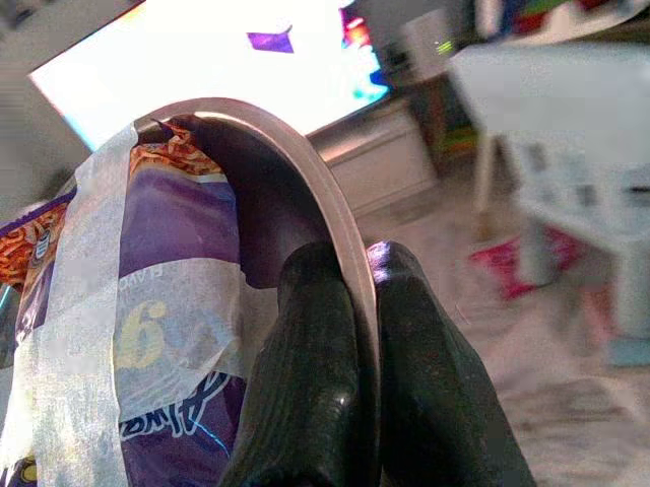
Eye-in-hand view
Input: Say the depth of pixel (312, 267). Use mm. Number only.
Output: 74
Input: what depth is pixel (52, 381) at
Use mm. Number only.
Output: 108
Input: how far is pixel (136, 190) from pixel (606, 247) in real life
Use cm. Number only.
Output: 87.1
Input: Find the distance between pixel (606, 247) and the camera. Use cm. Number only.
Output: 76.8
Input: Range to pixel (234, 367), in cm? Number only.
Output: 8.8
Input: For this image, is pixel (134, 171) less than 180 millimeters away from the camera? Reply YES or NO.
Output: YES.
